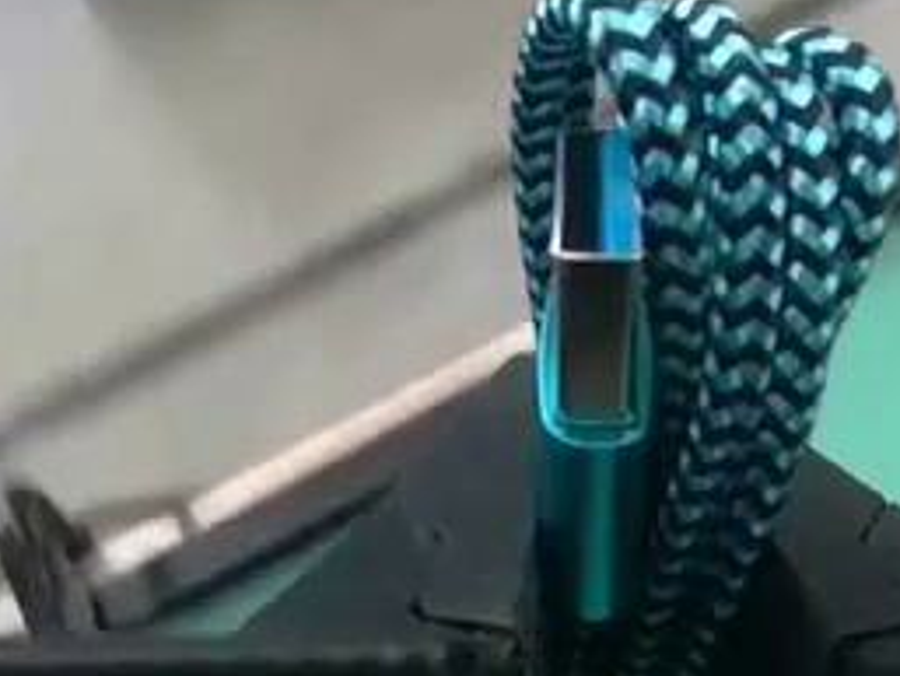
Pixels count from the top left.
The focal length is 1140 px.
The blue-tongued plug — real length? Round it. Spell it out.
Three centimetres

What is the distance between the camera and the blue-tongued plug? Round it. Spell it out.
Seven centimetres

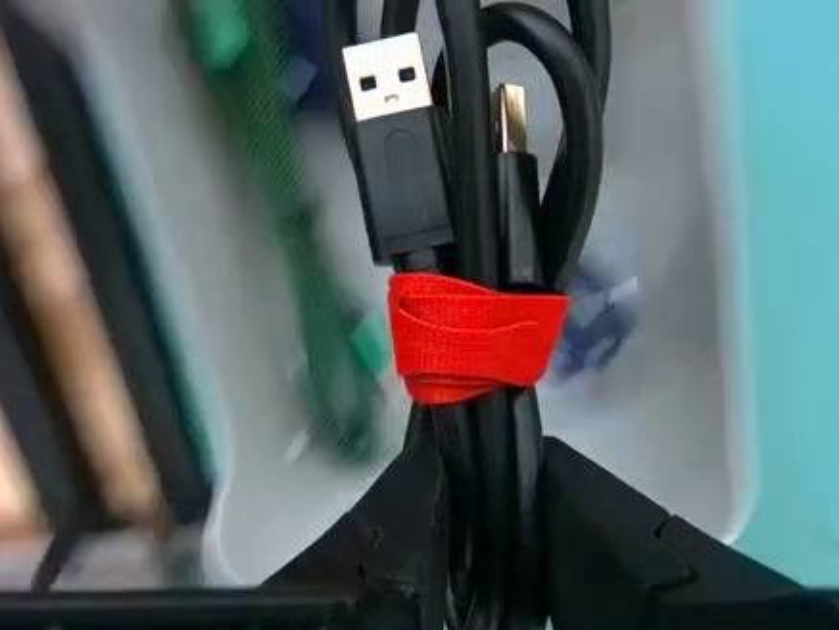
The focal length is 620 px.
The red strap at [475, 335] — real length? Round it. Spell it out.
Two centimetres

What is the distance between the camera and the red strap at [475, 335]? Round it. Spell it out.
Nine centimetres

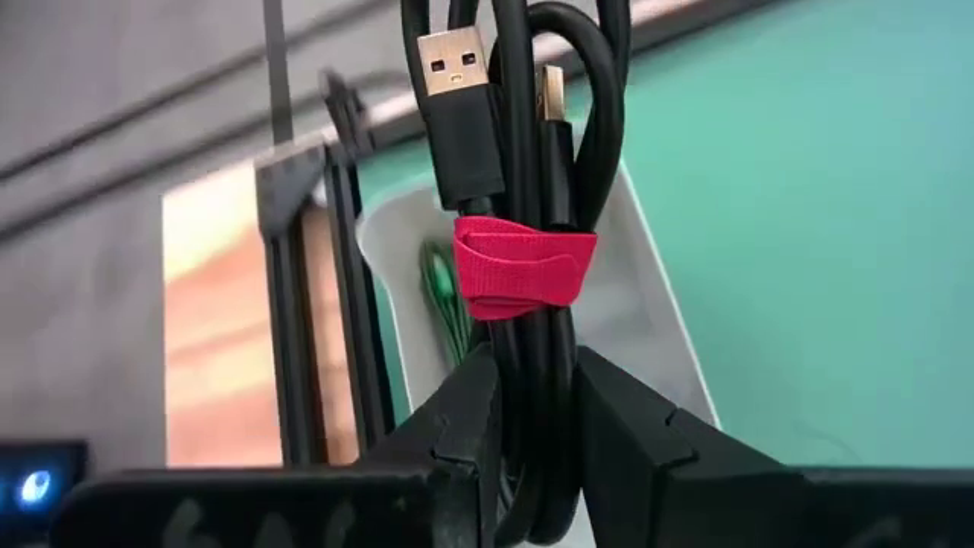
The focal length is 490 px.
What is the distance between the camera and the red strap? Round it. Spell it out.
Nine centimetres

